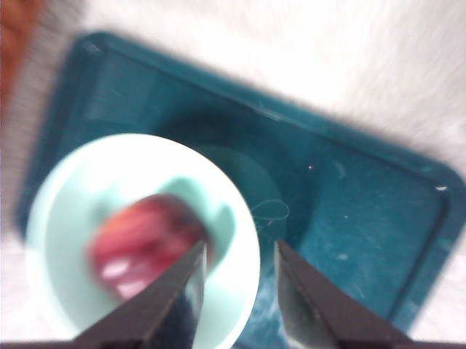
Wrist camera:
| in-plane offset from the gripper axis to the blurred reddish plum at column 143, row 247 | 4.9 centimeters left / 2.3 centimeters down |
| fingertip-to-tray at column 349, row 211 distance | 9.3 centimeters |
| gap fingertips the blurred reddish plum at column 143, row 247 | 6.6 centimeters |
